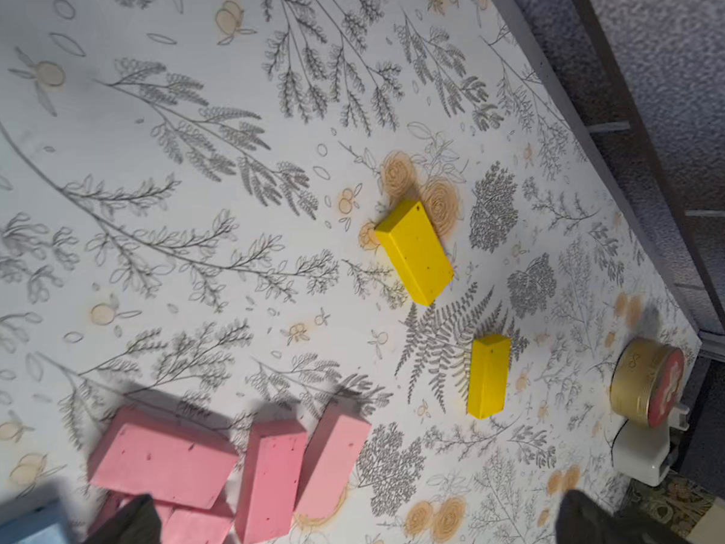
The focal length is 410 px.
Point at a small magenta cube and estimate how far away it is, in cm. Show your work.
Position in the image: (163, 458)
Edge pixels: (99, 441), (226, 478)
Span in pixels = sqrt((226 - 99)^2 + (478 - 441)^2) = 132 px
Real span ≈ 6.2 cm
Depth = focal length * real span / span in pixels = 410 * 6.2 / 132 = 19.3 cm
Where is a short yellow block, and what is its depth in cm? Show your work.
Position in the image: (405, 231)
Edge pixels: (393, 210), (440, 293)
Span in pixels = sqrt((440 - 393)^2 + (293 - 210)^2) = 95 px
Real span ≈ 6.2 cm
Depth = focal length * real span / span in pixels = 410 * 6.2 / 95 = 26.8 cm
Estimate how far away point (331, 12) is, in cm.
20.9
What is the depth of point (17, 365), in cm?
16.3
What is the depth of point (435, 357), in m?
0.305
